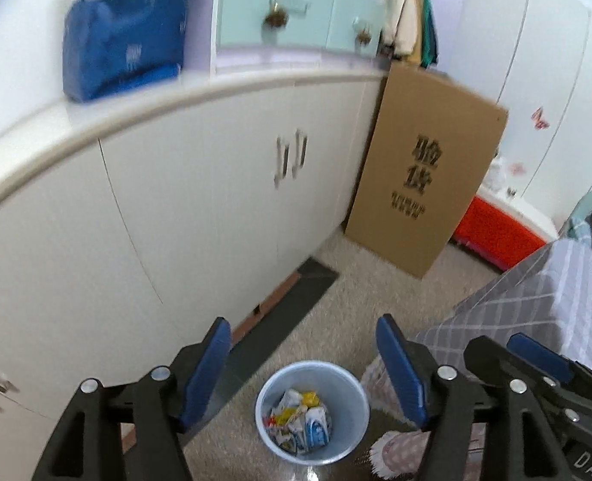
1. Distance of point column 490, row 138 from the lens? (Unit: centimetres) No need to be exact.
65
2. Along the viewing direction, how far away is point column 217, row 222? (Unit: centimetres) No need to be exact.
50
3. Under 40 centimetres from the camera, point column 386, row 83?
No.
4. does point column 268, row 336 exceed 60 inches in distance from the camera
No.
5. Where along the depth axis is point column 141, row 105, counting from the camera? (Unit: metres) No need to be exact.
0.25
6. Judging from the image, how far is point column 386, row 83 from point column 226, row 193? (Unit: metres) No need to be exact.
0.76
